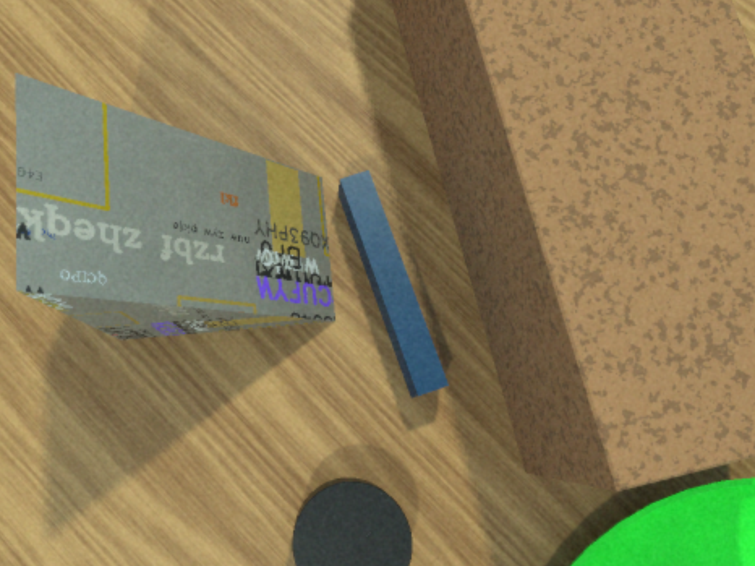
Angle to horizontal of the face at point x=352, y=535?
0°
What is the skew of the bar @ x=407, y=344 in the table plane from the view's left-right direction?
70°
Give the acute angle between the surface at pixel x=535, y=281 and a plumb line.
0°
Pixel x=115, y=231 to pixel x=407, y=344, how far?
12 centimetres
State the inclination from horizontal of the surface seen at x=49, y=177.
52°
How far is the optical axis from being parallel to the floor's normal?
12°
